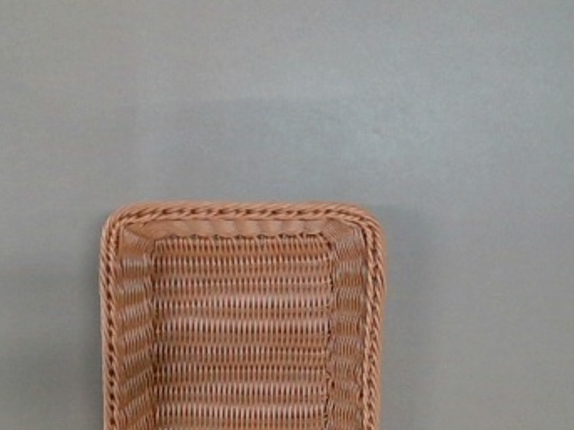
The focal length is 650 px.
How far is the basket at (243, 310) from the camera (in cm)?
57.6
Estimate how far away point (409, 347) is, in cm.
62.5
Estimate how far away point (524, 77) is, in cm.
59.4
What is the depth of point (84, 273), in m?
0.613
